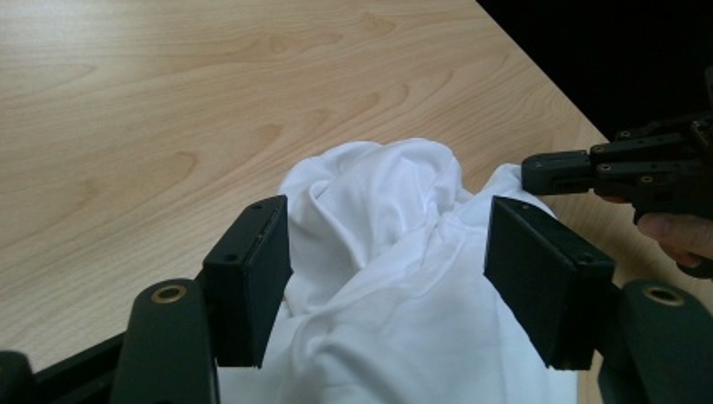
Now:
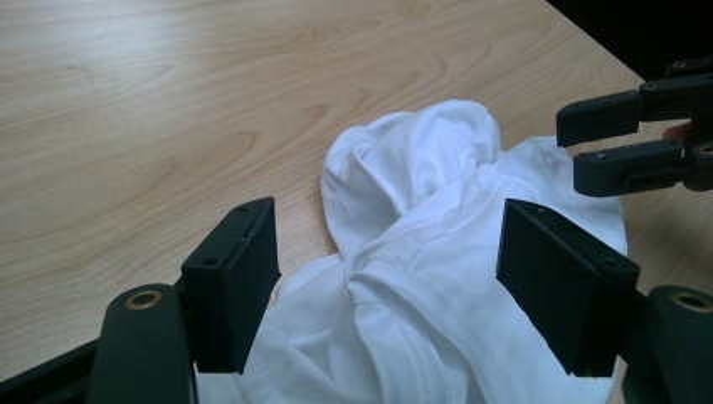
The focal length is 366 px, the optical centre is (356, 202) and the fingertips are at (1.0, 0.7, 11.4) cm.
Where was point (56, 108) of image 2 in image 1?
out of view
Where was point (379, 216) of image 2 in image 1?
[335, 263]
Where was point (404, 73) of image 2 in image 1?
[365, 94]
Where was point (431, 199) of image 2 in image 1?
[392, 250]
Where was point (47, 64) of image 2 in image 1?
out of view
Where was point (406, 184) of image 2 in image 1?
[365, 231]
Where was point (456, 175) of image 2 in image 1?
[419, 223]
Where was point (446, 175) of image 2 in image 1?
[408, 223]
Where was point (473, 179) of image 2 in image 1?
[436, 228]
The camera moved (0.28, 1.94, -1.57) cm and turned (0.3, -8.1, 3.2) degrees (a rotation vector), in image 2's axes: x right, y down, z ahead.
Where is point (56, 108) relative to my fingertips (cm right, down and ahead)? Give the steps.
In image 1: out of view, so can't triangulate
Estimated depth: about 17.4 cm
Right of the camera = (x - centre x) * depth / focal length = (56 - 356) * 17.4 / 366 = -14.3 cm
Down from the camera = (y - centre y) * depth / focal length = (108 - 202) * 17.4 / 366 = -4.5 cm
Offset = (right, down, depth) - fingertips = (-14.3, -4.5, 17.4) - (1.0, 0.7, 11.4) = (-15.3, -5.2, 6.0) cm
Would closing now pinch that exact spot? no
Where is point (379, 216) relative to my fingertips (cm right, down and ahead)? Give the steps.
In image 1: (335, 263)
Lens distortion: small
With the camera's turn undone = (335, 263) rotated by (-0.3, 8.1, -3.2) degrees = (390, 265)
Disparity in y = 265 - 216 = 49 px
Pixels from centre = 265 - 202 = 63 px
Depth = (focal length * move down - pixels from centre * move ahead) / disparity = (366 * 1.94 - 63 * (-1.57)) / 49 = (710.04 - (-98.91)) / 49 = 808.95 / 49 = 16.5 cm
Right of the camera = (x - centre x) * depth / focal length = (379 - 356) * 16.5 / 366 = 1.0 cm
Down from the camera = (y - centre y) * depth / focal length = (216 - 202) * 16.5 / 366 = 0.6 cm
Offset = (right, down, depth) - fingertips = (1.0, 0.6, 16.5) - (1.0, 0.7, 11.4) = (0.0, -0.1, 5.1) cm
Would closing now pinch that exact spot? no
